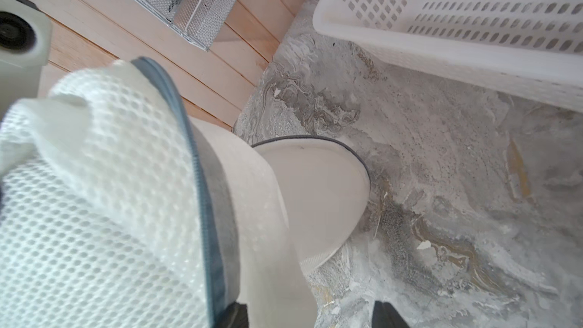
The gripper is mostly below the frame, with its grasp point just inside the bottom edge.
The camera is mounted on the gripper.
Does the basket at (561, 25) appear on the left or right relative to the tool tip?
right
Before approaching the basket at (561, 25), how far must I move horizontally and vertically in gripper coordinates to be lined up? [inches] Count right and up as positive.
(8.3, 3.7)
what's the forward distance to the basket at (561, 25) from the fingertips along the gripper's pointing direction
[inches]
7.3
